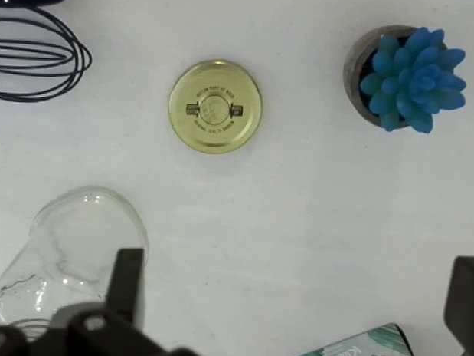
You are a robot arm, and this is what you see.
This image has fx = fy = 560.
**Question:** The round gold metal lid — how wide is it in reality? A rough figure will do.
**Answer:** 66 millimeters

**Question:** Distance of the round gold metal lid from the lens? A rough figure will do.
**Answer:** 398 millimeters

